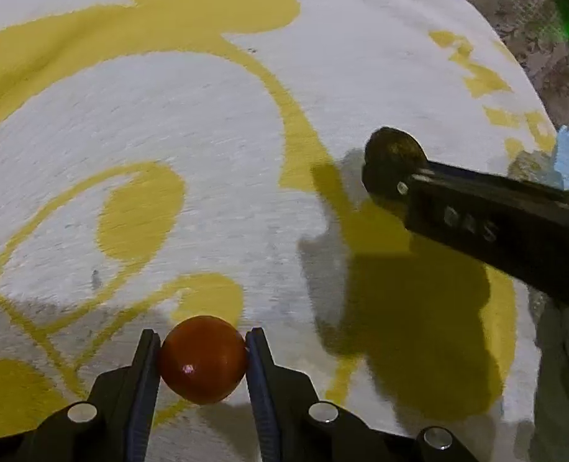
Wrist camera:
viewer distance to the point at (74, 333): 14.5 cm
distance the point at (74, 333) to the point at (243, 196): 10.9 cm
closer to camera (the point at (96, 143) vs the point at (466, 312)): the point at (96, 143)
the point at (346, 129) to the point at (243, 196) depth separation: 4.0 cm
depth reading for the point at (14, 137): 16.4 cm
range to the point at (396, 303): 20.7 cm
